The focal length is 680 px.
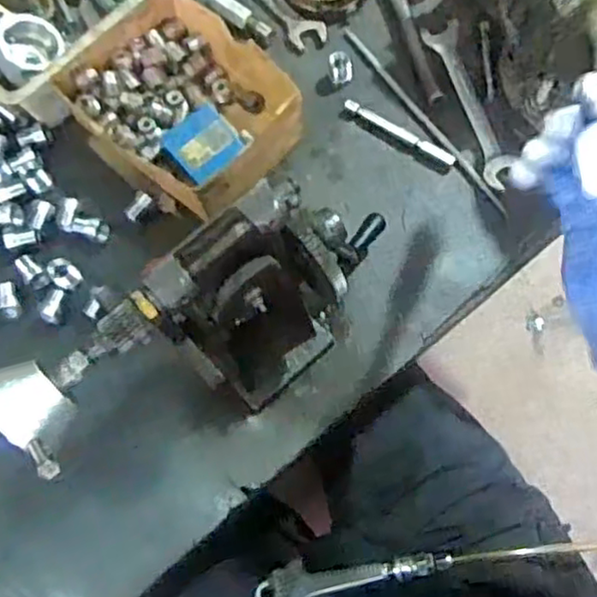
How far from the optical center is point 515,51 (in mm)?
581

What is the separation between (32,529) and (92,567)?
56 millimetres

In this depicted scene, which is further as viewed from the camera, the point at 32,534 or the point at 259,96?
the point at 259,96

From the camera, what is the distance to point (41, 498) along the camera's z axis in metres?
0.514

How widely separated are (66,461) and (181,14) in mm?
377

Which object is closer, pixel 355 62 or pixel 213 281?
pixel 213 281

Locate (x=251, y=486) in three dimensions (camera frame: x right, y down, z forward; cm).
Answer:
(-3.4, 14.1, 50.4)

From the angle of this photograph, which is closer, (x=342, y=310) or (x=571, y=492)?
(x=342, y=310)

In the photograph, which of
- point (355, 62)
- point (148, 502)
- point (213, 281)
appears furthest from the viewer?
point (355, 62)

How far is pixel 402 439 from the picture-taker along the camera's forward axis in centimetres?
61.2

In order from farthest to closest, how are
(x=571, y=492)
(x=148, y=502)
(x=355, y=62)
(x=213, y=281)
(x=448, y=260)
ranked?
(x=571, y=492)
(x=355, y=62)
(x=448, y=260)
(x=148, y=502)
(x=213, y=281)

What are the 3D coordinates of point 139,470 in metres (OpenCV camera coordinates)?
(-0.118, 0.130, 0.516)

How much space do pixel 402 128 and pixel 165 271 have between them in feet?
1.000

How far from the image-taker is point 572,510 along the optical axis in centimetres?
105.3

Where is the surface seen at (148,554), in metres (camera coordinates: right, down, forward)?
(-0.106, 0.184, 0.487)

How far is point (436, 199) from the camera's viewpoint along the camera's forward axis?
0.576 meters

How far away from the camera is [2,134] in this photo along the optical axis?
0.620 m

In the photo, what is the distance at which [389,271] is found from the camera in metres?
0.560

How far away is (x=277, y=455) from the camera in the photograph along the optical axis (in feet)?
1.681

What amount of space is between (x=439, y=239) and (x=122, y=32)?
30.9 centimetres

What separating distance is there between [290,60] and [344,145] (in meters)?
0.103

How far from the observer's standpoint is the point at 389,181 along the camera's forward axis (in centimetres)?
58.8

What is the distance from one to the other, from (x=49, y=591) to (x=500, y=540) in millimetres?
378
